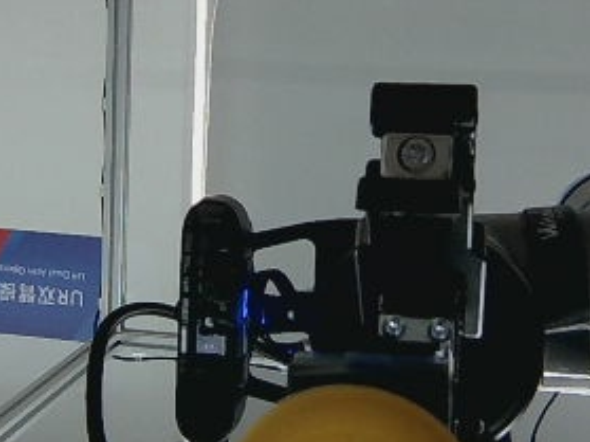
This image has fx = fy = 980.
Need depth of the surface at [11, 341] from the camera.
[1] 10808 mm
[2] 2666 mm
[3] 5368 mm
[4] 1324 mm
2
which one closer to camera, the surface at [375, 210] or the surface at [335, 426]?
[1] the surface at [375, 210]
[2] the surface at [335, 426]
2
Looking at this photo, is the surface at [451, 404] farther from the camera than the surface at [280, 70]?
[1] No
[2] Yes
1
